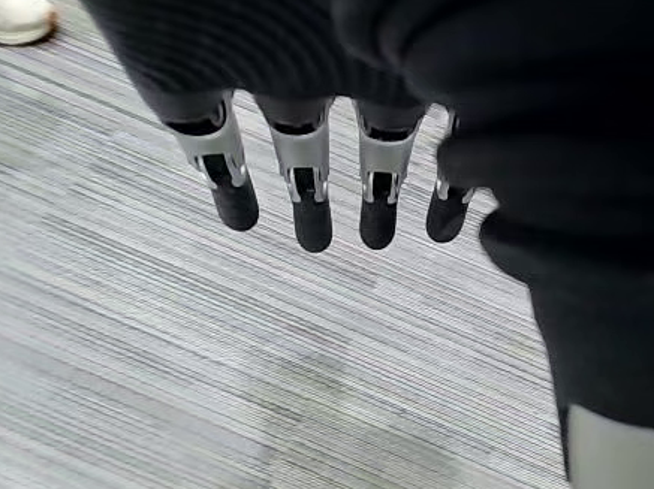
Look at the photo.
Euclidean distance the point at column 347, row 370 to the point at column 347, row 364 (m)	0.008
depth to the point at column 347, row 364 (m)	0.588
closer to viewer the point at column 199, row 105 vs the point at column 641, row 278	point at column 641, row 278
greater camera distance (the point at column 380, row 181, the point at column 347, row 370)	point at column 347, row 370
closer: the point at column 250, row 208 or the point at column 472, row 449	point at column 250, row 208
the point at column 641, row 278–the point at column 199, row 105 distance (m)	0.095
